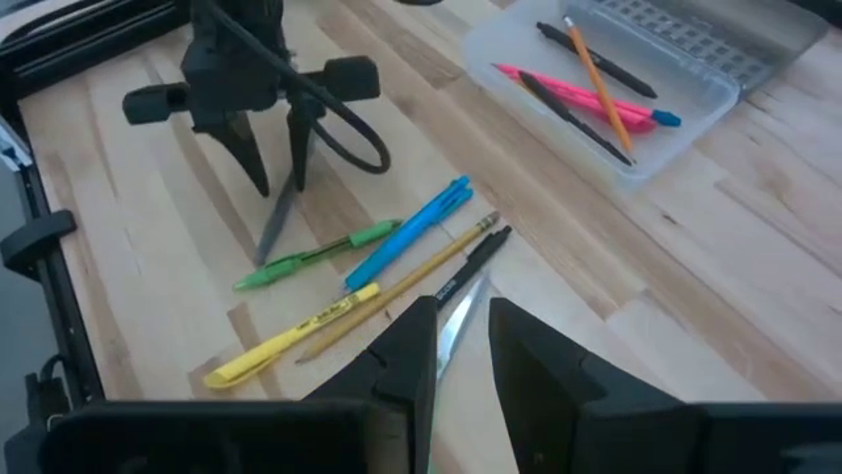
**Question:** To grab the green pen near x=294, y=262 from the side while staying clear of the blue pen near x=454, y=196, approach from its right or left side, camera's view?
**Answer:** Left

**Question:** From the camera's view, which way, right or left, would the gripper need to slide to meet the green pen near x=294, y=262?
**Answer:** Left

